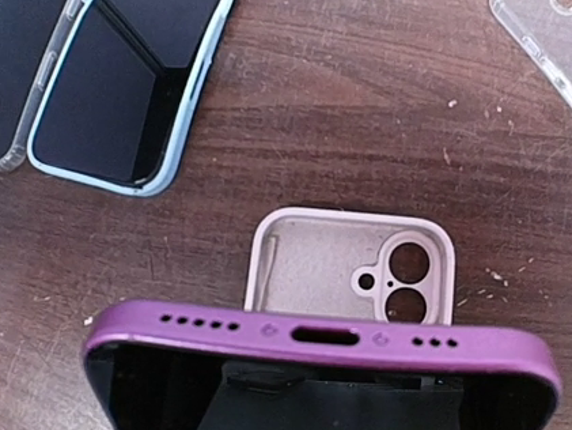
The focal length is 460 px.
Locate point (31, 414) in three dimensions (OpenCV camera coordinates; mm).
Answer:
(-118, 91, 177)

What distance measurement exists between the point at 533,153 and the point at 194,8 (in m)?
0.164

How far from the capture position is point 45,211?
19.4 cm

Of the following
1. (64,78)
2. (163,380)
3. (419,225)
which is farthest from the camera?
(64,78)

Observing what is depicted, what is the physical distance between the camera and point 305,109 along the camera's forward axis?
19.1 centimetres

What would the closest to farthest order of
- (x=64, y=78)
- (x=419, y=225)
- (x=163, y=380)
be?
(x=163, y=380)
(x=419, y=225)
(x=64, y=78)

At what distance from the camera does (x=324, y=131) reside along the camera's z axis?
0.619ft

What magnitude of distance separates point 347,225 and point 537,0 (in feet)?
0.500

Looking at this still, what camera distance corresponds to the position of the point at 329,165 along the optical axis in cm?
18.6

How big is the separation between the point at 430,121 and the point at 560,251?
7.9 centimetres

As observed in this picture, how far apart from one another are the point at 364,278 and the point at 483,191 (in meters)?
0.061

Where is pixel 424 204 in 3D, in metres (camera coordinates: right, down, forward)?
(0.055, -0.004, 0.179)

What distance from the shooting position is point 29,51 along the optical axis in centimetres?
20.1

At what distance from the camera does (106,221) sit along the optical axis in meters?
0.190

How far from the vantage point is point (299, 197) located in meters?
0.184

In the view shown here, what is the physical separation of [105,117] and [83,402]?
0.405 feet

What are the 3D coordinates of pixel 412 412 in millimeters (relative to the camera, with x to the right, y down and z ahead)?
(18, 28, 60)

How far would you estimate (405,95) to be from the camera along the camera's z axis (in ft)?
0.618

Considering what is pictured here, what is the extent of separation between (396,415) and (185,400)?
0.031 metres

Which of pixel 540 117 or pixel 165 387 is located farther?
pixel 540 117

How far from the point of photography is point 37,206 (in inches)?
7.68

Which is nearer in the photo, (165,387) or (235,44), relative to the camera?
(165,387)

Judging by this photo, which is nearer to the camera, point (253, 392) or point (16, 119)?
point (253, 392)
